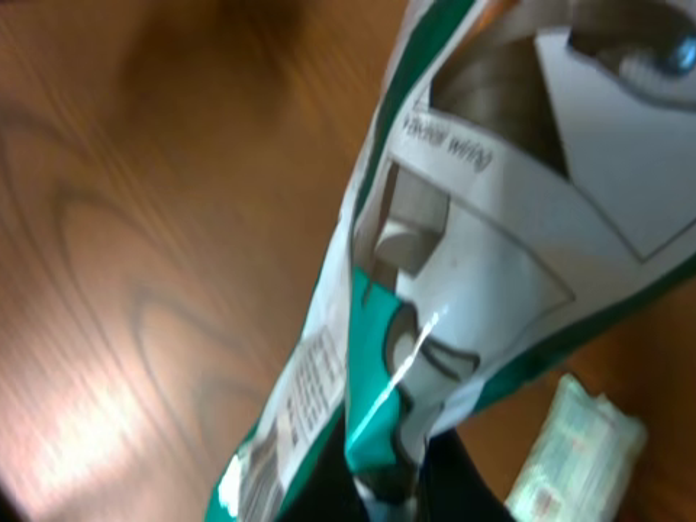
- Estimate how far from the lens the small pale wrapped packet located at 579,441 is. Report lengths in centimeters. Round it. Say it as you would aloud.
- thirty-nine centimetres
- What is the distance between the camera and the surface at 309,25 in centimeters? Round it. Say it as you would aloud.
- forty-six centimetres
- Estimate, in the real 3D scene, the distance from the small pale wrapped packet located at 579,441 to the surface at 309,25. Report lengths in centimeters. Round it. Say it as you would aloud.
- forty-six centimetres
- In this picture, how far from the camera is the surface at 685,345 in centimeters? Round it. Say it as you would aloud.
- forty-three centimetres
- Tell me the distance from the viewpoint to the surface at 242,282. Report lengths in centimeters. Round it. Say it as you would aloud.
- forty-one centimetres
- Check whether the distance from the camera to the surface at 634,428 is below 20 centimetres. (yes/no)
- no
- Depth comparison between the surface at 519,200 and the surface at 41,316: which is farther?
- the surface at 41,316
- I'd like the distance from the camera to the surface at 152,35. Report lengths in centimeters. Round it. Say it as you would aloud.
- forty-five centimetres
